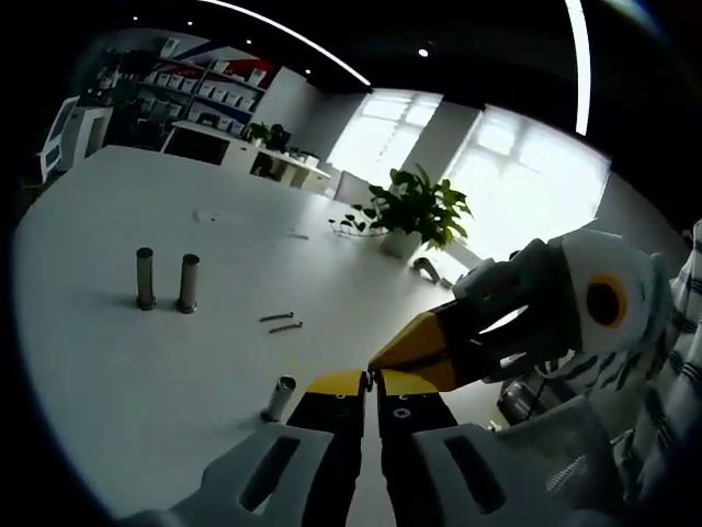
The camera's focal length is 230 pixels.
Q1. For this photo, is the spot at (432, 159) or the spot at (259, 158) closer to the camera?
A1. The spot at (432, 159)

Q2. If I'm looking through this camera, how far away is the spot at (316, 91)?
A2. 4.4 m

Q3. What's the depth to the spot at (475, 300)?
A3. 0.1 m

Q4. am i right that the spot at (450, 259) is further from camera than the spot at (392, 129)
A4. No

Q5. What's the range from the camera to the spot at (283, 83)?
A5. 3.8 m

